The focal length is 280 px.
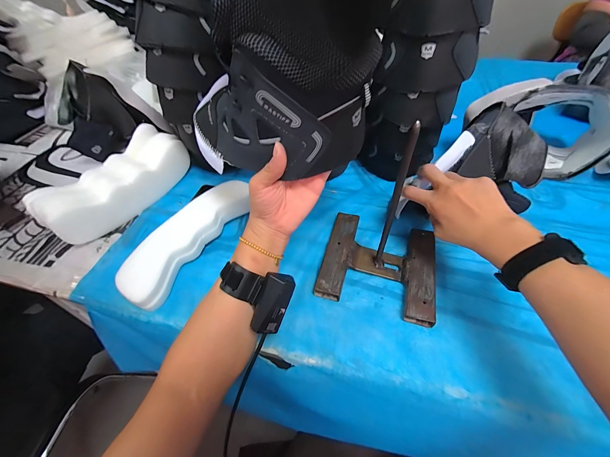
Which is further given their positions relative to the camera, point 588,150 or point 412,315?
point 588,150

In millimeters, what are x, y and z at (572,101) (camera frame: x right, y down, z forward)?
(540, -255, 568)

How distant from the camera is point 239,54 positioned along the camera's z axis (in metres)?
0.25

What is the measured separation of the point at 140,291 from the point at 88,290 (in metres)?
0.12

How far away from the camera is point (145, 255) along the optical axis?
430 mm

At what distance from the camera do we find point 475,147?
0.42 meters

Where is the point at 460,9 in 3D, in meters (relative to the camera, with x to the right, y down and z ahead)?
(0.198, -0.278, 0.359)

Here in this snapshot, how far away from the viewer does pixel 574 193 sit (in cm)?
55.8

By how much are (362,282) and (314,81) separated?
0.30 meters

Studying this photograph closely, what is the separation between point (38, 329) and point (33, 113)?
0.64 metres

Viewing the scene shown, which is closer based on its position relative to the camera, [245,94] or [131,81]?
[245,94]

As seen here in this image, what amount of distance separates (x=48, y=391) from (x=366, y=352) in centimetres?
70.6

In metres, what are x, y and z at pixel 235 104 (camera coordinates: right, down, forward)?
(-0.074, -0.132, 0.299)

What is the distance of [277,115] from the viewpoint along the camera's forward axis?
0.878 feet

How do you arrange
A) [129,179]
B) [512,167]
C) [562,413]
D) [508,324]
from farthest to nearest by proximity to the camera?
[129,179] → [512,167] → [508,324] → [562,413]

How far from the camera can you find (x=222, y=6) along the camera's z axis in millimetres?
231

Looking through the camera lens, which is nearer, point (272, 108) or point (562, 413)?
point (272, 108)

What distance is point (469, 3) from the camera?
0.36 meters

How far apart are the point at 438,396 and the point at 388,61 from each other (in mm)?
466

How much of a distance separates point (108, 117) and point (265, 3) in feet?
1.89

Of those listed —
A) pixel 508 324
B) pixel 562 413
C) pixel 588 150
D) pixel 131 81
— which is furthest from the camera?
pixel 131 81

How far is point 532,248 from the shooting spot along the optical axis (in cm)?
27.9

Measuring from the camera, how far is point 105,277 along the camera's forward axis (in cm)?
44.9
